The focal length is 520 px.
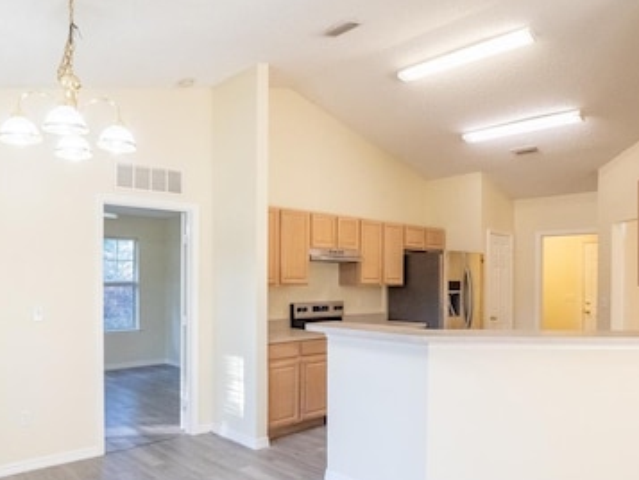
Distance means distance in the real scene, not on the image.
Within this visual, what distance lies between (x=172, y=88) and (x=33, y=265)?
196cm

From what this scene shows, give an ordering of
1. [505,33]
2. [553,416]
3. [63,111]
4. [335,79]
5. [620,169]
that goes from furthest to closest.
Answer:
[620,169] → [335,79] → [505,33] → [553,416] → [63,111]

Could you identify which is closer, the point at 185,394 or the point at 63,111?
the point at 63,111

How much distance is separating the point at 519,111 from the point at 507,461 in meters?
3.59

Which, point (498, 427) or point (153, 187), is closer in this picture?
point (498, 427)

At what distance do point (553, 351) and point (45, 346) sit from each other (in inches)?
140

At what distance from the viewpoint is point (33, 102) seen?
388 cm

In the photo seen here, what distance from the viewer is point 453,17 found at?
3821 mm

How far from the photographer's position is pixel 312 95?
5.60m

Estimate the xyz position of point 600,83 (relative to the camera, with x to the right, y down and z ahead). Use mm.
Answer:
(2420, -1329, 4754)

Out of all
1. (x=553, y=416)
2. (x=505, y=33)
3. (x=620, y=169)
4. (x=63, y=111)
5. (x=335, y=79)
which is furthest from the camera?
(x=620, y=169)

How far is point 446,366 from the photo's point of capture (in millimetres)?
2980

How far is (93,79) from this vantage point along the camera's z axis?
403cm

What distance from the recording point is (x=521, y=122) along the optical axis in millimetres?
5546

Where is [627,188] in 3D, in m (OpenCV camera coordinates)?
(3.37, -0.53, 5.94)

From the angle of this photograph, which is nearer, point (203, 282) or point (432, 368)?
point (432, 368)

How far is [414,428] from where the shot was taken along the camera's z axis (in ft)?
9.92

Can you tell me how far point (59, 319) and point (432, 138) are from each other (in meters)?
4.39

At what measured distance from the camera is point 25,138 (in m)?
2.35

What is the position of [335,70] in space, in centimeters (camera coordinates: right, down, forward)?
(13, -152, 490)

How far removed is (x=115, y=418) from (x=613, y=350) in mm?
4465

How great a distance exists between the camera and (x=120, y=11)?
2975mm

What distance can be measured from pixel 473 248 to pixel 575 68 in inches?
107
